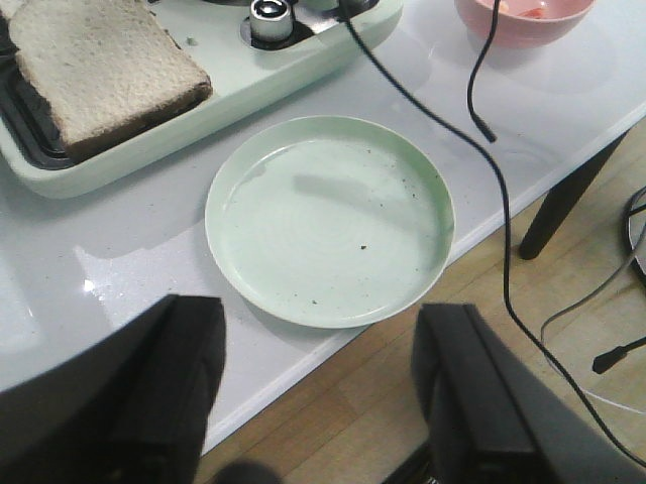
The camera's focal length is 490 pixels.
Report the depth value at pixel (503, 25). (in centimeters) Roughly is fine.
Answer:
Roughly 44 centimeters from the viewpoint.
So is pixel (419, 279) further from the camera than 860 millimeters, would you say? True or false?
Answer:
False.
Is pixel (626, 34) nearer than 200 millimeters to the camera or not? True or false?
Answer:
False.
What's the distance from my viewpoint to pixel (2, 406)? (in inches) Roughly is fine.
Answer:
Looks like 3 inches.
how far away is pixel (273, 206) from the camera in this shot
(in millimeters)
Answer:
Pixel (273, 206) sits about 384 millimeters away.
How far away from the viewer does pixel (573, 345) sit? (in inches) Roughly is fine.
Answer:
Looks like 46 inches.
